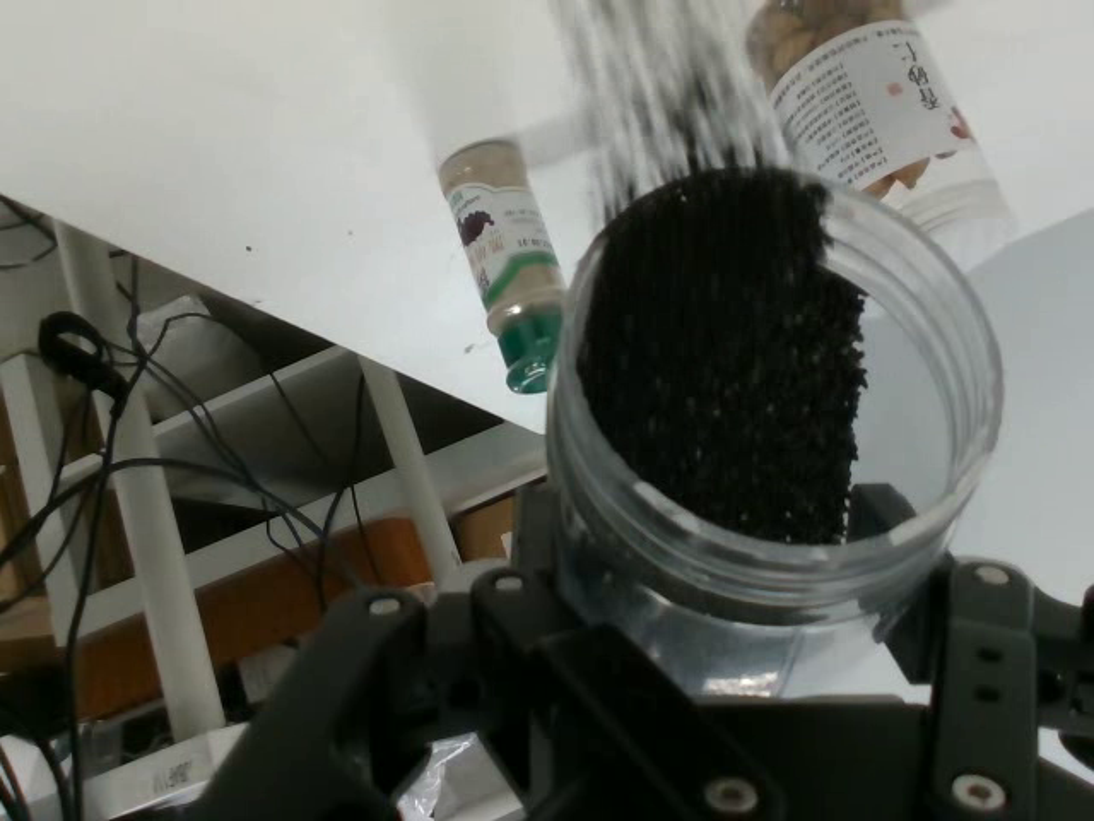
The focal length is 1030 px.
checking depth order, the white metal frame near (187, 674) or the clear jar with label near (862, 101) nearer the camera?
the clear jar with label

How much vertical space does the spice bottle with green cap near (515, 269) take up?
10.1 cm

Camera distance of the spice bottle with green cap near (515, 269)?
42.2 cm

